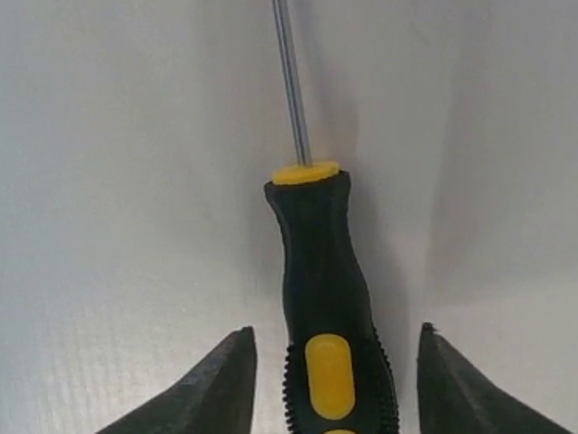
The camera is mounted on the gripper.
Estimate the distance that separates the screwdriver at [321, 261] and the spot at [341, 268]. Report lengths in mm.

5 millimeters.

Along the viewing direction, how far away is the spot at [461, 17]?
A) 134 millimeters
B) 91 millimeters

A) 134 millimeters

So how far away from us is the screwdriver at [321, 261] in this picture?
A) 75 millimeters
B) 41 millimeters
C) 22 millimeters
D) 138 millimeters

D) 138 millimeters

